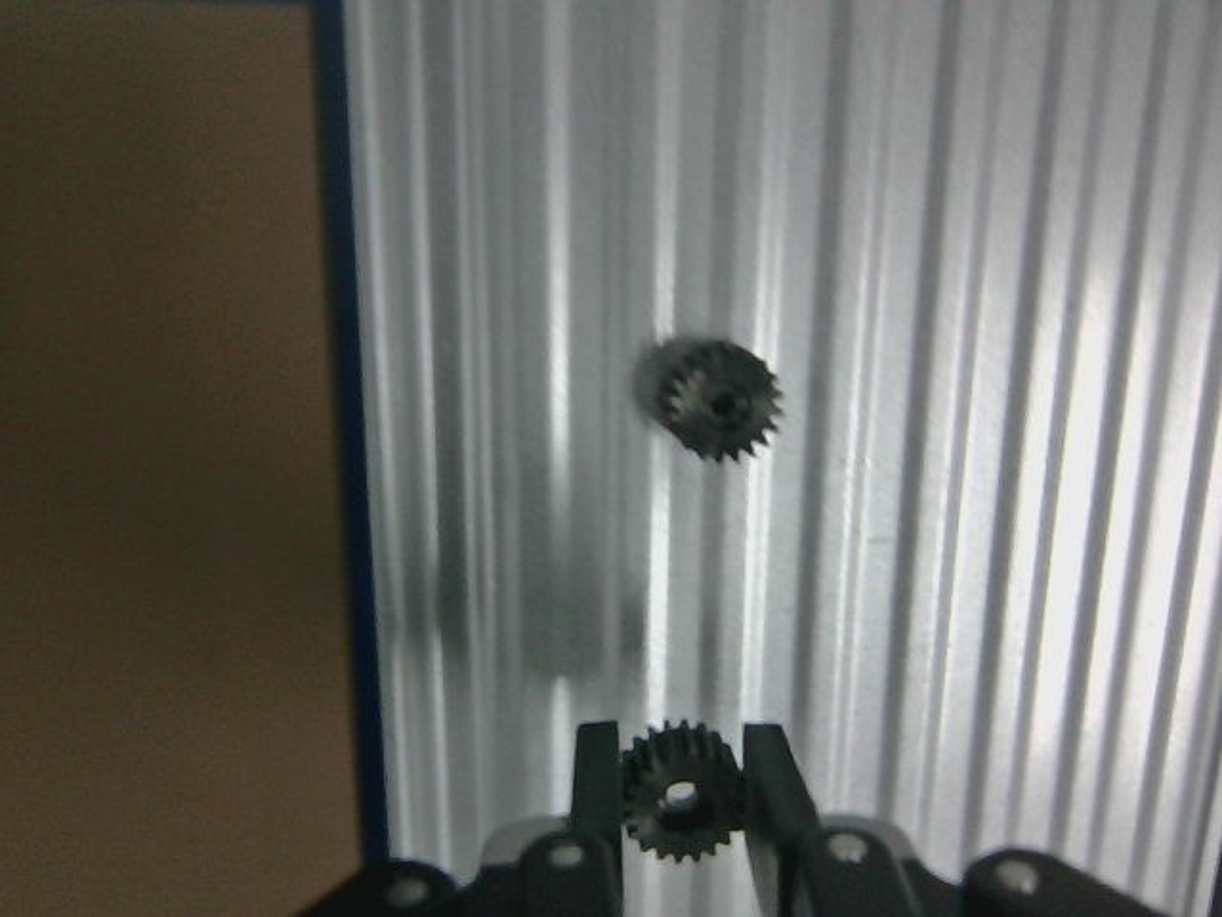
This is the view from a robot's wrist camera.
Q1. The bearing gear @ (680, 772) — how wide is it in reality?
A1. ~18 mm

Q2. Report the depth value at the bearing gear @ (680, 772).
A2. ~141 mm

